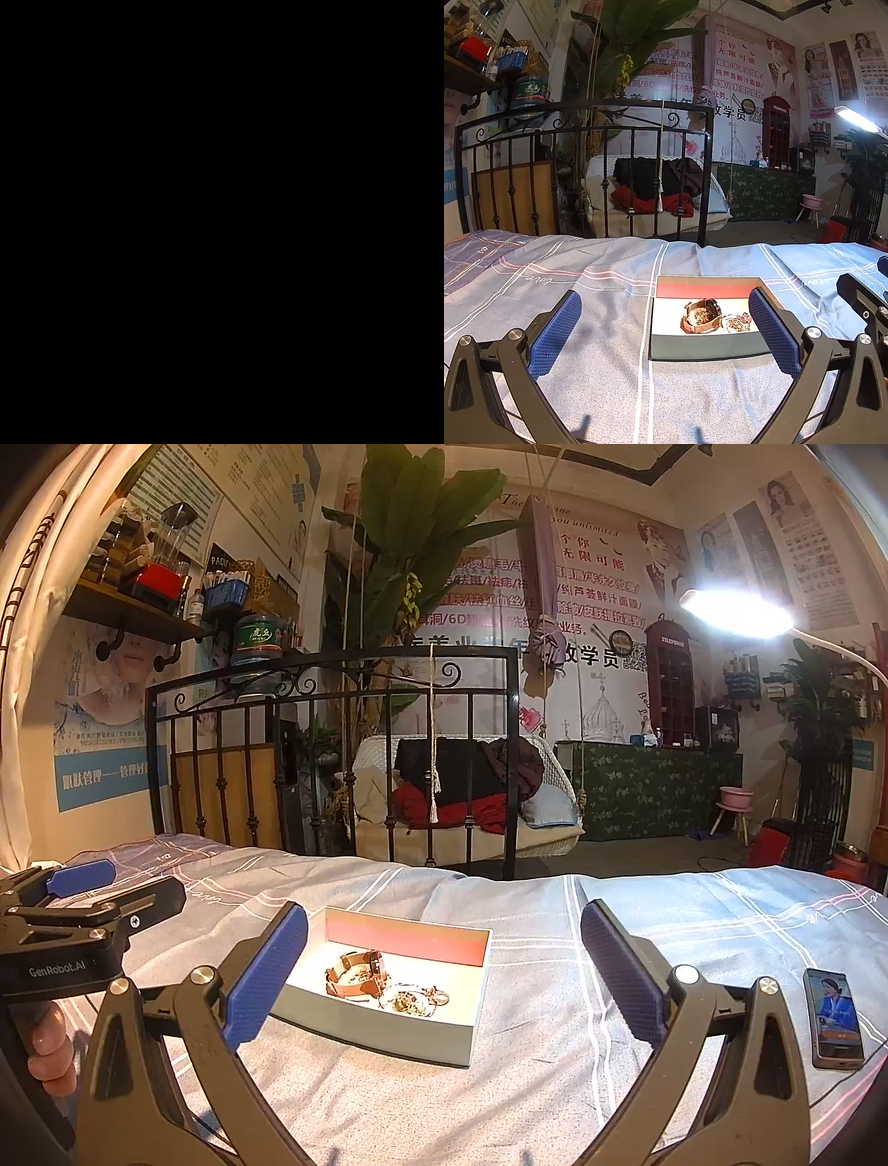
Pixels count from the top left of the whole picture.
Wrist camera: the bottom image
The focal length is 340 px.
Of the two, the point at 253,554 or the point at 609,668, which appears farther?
the point at 609,668

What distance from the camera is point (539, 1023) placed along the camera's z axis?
0.240 meters

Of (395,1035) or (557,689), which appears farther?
(557,689)

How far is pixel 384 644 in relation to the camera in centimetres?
203.2

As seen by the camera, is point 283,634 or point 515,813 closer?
point 515,813

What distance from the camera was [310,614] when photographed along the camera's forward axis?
7.106ft

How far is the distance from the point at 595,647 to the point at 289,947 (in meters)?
3.136

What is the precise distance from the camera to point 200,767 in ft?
3.064

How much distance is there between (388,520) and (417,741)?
1345mm

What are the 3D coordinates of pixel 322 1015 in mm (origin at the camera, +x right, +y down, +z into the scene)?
(-96, 168, 221)

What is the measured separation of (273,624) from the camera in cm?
126.0

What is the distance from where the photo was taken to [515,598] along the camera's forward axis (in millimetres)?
2460

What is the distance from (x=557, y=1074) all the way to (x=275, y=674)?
1634 mm

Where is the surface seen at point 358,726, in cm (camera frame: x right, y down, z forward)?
(-52.8, -47.7, 205.5)

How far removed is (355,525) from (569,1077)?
2.781 m

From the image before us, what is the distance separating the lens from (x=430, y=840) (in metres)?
0.976

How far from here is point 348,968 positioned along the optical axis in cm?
31.4

